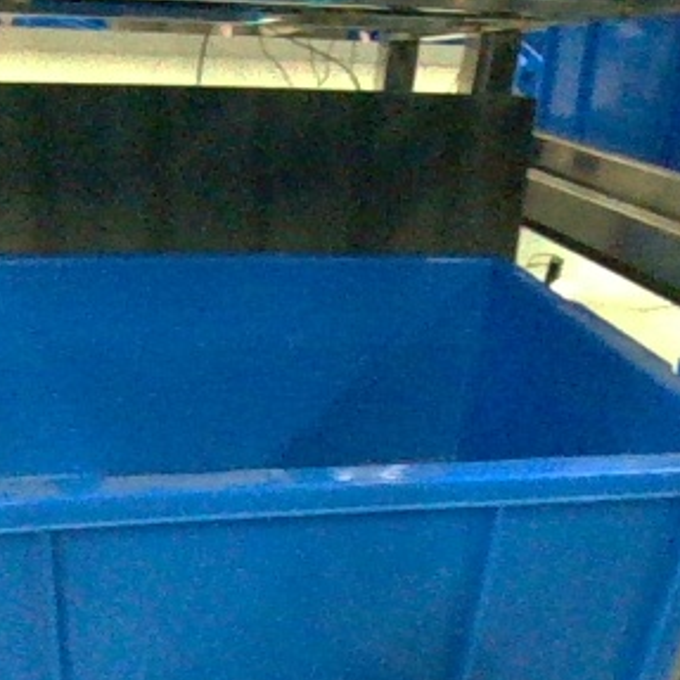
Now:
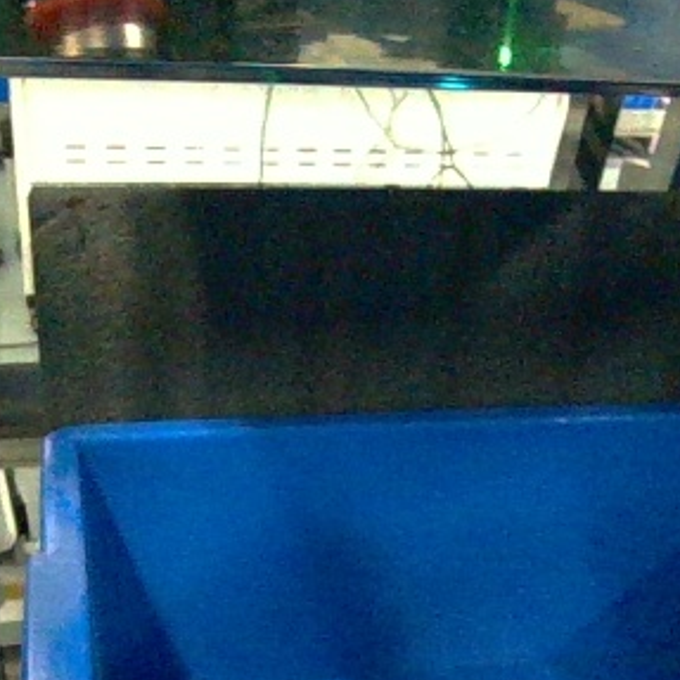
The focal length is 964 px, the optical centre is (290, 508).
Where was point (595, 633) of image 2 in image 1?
[311, 445]
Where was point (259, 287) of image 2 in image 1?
[3, 152]
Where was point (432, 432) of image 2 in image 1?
[145, 266]
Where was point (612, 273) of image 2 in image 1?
[284, 146]
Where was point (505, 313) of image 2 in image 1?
[201, 176]
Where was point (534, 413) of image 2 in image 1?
[230, 255]
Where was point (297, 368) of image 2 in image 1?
[40, 216]
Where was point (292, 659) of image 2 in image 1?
[60, 456]
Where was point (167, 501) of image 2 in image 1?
out of view
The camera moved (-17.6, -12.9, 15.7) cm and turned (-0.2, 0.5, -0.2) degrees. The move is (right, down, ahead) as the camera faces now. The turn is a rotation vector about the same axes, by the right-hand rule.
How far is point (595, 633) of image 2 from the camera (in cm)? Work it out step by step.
Same point in image 1: (311, 445)
Lens distortion: small
Without the rotation = (311, 445) rotated by (0.2, -0.5, 0.2) degrees = (303, 442)
Shift in x = 303 - 595 = -292 px
Pixels from centre = 303 - 290 = 13 px
Depth = (focal length * move right - pixels from centre * move ahead) / shift = (964 * (-17.6) - 13 * 15.7) / (-292) = (-16966.4 - 204.1) / (-292) = -17170.5 / (-292) = 58.8 cm
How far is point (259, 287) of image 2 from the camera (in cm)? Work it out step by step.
Same point in image 1: (3, 152)
Lens distortion: small
Without the rotation = (3, 152) rotated by (0.2, -0.5, 0.2) degrees = (-5, 146)
Shift in x = -5 - 259 = -264 px
Pixels from centre = -5 - 290 = -295 px
Depth = (focal length * move right - pixels from centre * move ahead) / shift = (964 * (-17.6) - (-295) * 15.7) / (-264) = (-16966.4 - (-4631.5)) / (-264) = -12334.9 / (-264) = 46.7 cm
